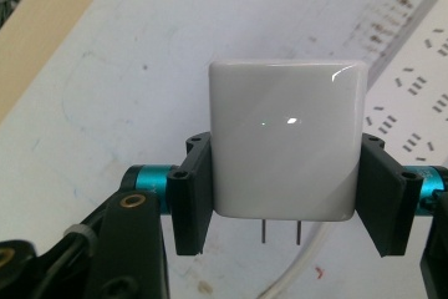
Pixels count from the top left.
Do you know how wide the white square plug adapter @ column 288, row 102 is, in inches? 1.9 in wide.
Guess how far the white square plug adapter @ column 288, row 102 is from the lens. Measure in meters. The white square plug adapter @ column 288, row 102 sits about 0.083 m away.
